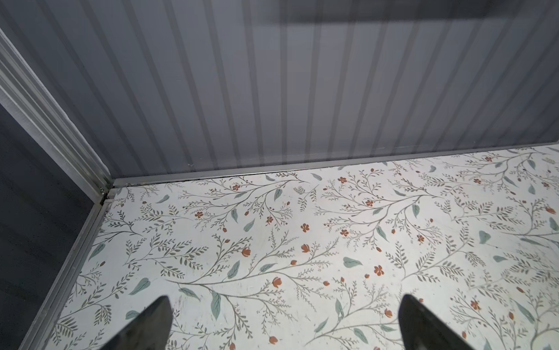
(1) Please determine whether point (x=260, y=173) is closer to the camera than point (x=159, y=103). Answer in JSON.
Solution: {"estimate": false}
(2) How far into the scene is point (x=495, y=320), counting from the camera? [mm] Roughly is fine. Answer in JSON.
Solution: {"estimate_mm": 325}
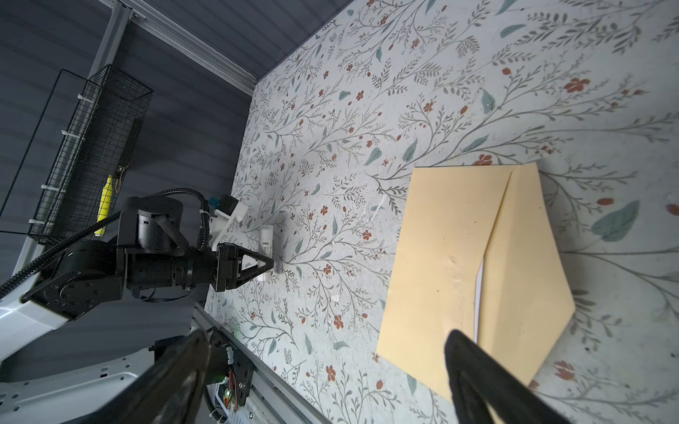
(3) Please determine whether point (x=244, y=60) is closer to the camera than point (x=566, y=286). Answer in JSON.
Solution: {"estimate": false}
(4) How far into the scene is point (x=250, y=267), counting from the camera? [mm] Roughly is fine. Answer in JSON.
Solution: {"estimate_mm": 425}
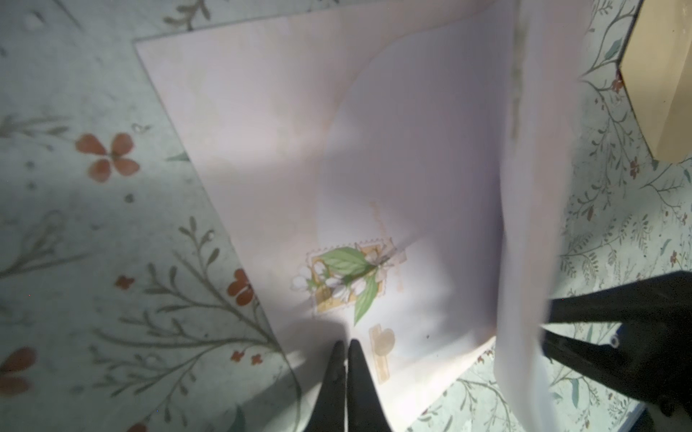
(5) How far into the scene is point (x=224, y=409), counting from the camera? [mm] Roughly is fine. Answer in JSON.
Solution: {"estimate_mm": 81}
